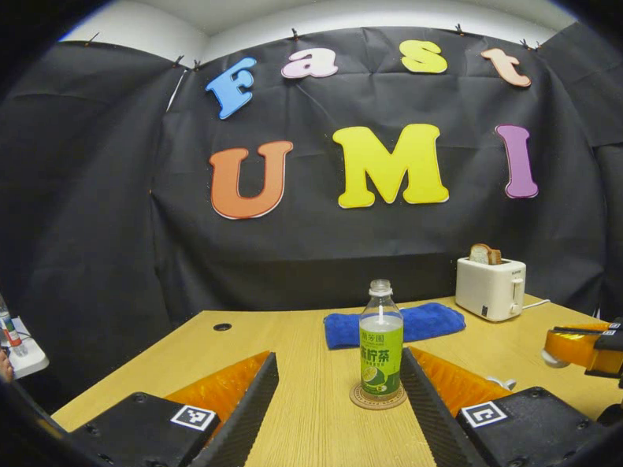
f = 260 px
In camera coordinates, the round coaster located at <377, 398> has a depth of 10.8 inches.
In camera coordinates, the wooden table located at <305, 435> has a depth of 8.6 inches.
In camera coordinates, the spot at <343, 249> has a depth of 27.5 inches.
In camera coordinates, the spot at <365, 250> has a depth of 27.1 inches.
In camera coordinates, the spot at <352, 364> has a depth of 15.6 inches.
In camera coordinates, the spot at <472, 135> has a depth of 25.5 inches.
